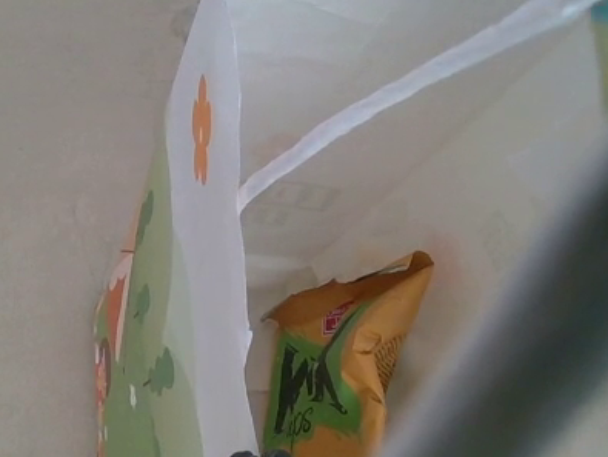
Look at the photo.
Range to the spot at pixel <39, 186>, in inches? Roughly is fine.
Approximately 14 in
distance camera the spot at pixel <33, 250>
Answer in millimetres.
Approximately 350 mm
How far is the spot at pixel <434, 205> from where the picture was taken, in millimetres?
Approximately 239 mm
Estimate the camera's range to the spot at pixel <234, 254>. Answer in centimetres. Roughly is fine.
Approximately 11 cm
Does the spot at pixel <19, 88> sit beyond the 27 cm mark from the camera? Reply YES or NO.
YES
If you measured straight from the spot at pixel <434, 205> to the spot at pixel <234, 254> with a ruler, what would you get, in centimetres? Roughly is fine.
Approximately 14 cm
